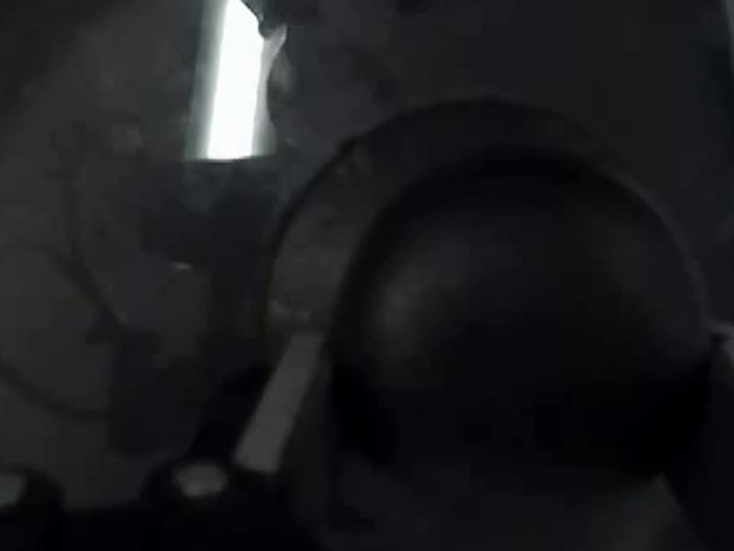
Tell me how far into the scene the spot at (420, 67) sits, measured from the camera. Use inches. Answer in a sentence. The camera sees the spot at (420, 67) at a depth of 8.3 in.
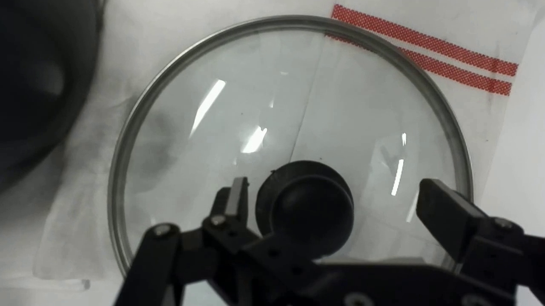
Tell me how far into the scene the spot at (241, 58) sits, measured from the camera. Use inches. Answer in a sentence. The camera sees the spot at (241, 58) at a depth of 8.5 in.
